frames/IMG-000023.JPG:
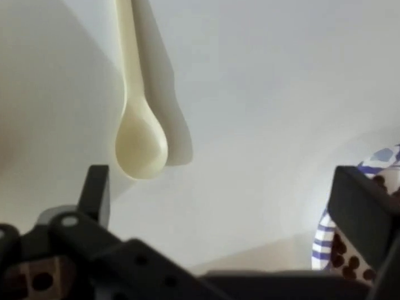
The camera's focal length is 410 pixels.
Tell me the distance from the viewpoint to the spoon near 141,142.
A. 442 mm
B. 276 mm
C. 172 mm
B
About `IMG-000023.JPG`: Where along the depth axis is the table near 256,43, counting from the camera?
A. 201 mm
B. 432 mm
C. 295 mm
C
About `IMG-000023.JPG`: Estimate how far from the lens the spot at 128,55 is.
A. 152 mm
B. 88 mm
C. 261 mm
C
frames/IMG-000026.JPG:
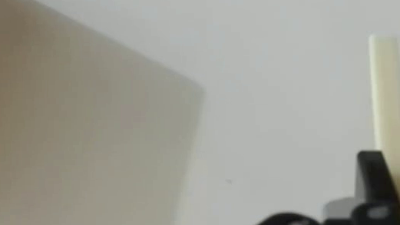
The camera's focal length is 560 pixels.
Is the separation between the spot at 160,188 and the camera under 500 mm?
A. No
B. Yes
B
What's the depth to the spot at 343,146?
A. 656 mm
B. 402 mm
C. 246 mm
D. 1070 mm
C
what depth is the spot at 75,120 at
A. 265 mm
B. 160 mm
A
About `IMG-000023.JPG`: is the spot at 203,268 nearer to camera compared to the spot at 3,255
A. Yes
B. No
B
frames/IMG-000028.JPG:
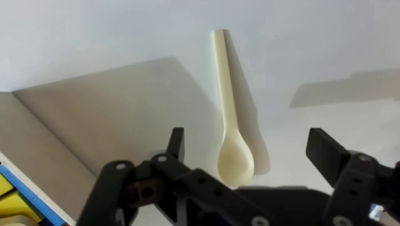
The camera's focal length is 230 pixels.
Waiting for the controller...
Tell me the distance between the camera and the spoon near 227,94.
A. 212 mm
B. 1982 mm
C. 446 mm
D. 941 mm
A
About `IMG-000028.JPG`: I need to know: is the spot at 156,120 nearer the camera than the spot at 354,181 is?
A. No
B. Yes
A
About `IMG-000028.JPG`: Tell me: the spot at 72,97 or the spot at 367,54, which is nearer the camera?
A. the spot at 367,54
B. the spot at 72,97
B
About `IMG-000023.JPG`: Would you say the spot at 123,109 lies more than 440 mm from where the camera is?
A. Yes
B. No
B
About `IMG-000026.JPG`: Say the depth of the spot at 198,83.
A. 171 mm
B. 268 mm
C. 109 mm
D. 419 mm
B
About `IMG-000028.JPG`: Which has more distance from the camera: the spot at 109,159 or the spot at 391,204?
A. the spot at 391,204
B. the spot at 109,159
B
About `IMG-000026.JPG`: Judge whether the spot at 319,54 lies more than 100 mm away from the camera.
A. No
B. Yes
B
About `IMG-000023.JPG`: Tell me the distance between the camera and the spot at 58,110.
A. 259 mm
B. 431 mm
A
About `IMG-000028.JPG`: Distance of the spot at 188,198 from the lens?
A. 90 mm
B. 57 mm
A
